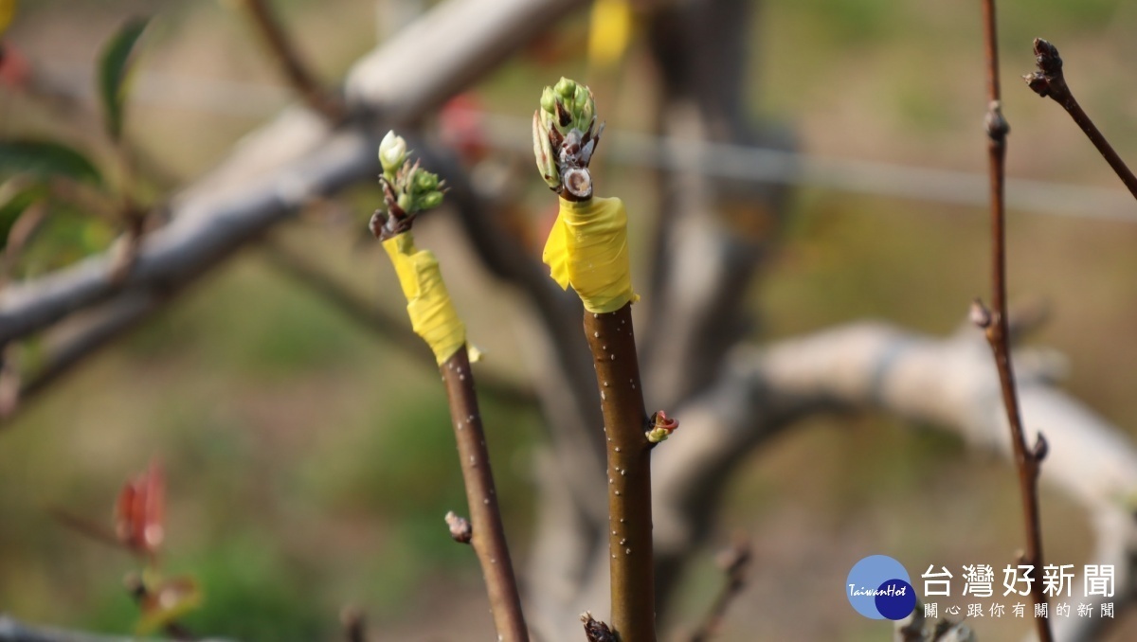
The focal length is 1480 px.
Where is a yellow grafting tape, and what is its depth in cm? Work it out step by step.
Position in the image: (426, 296)
Edges: (399, 234), (451, 356)
Span in pixels = sqrt((451 - 399)^2 + (356 - 234)^2) = 133 px
Actual span ≈ 3.1 cm
Distance = focal length * actual span / span in pixels = 1480 * 3.1 / 133 = 34.5 cm
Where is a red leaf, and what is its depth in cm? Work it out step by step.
Position in the image: (142, 511)
Edges: (135, 551), (152, 462)
Span in pixels = sqrt((152 - 135)^2 + (551 - 462)^2) = 91 px
Actual span ≈ 3.1 cm
Distance = focal length * actual span / span in pixels = 1480 * 3.1 / 91 = 50.4 cm
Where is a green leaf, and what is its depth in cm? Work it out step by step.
Position in the image: (117, 73)
Edges: (107, 132), (127, 21)
Span in pixels = sqrt((127 - 107)^2 + (132 - 21)^2) = 113 px
Actual span ≈ 4.3 cm
Distance = focal length * actual span / span in pixels = 1480 * 4.3 / 113 = 56.3 cm
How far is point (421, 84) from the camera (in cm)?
70.5
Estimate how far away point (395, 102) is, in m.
0.699
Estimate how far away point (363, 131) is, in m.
0.673
